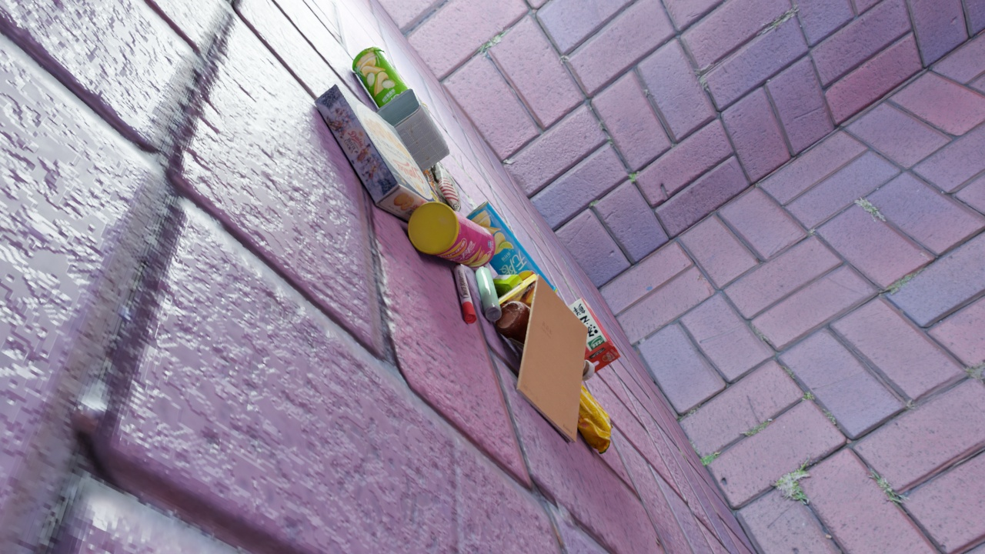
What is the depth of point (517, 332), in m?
1.093
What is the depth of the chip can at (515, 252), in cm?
128.7
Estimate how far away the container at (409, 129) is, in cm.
123.3
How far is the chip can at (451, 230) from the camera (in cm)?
103.9
